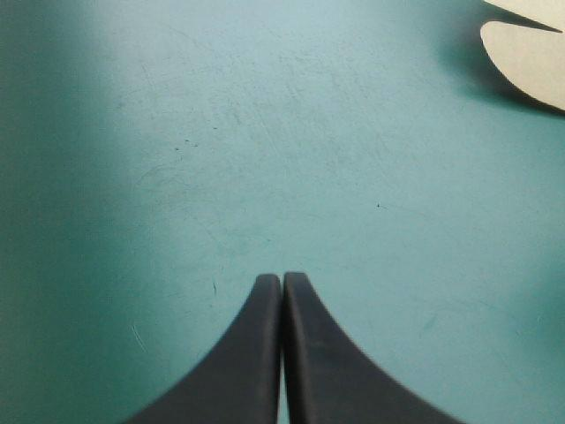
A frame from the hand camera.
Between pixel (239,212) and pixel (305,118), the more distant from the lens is pixel (305,118).
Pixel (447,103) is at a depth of 45.2 cm.
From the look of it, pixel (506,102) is 46.1 cm from the camera.
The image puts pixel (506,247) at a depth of 33.6 cm.
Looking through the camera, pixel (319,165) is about 37.9 cm away.
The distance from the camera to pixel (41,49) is 45.8 cm.
